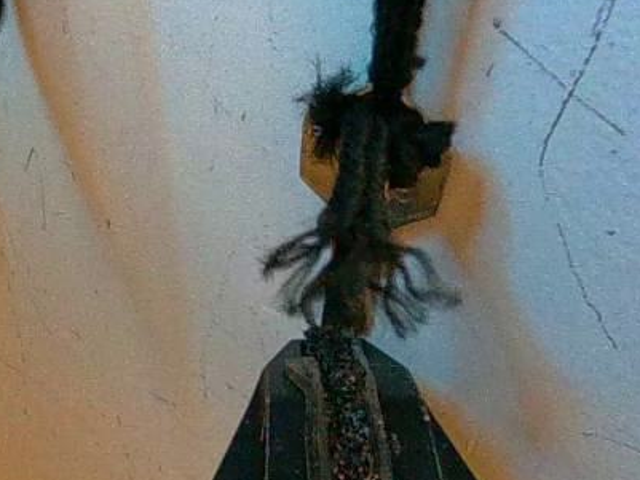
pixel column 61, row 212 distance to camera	172 millimeters
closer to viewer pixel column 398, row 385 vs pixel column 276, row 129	Pixel column 398, row 385
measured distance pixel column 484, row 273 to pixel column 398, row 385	24 millimeters
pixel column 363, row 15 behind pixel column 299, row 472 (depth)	22 millimeters
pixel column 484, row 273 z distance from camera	101 millimeters
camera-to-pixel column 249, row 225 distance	128 millimeters
